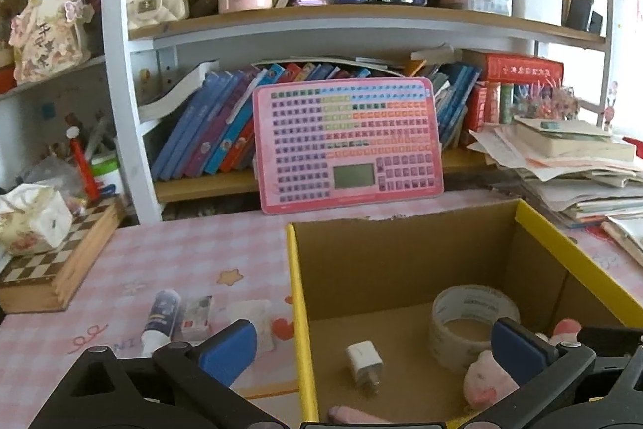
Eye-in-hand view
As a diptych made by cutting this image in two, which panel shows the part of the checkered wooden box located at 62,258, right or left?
left
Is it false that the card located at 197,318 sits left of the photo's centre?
no
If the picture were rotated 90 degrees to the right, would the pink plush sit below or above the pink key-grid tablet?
below
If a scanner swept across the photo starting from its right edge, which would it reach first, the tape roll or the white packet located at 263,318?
the tape roll
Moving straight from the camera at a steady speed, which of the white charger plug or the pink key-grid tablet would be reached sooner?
the white charger plug
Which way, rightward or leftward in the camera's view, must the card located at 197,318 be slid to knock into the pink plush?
rightward
